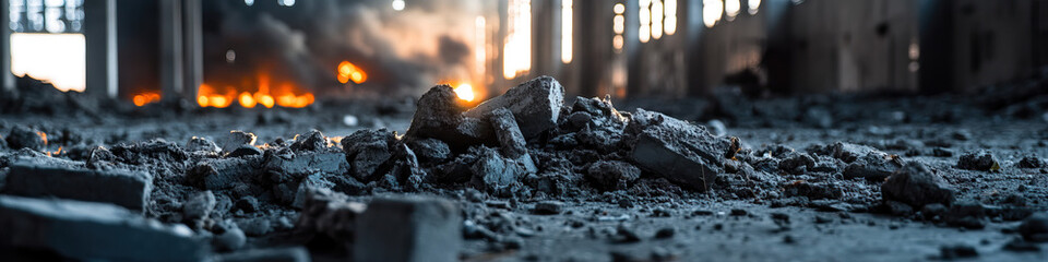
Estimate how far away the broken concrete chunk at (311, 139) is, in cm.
413.3
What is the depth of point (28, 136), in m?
6.604
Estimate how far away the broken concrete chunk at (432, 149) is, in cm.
391.4
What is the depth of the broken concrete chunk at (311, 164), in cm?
355.4
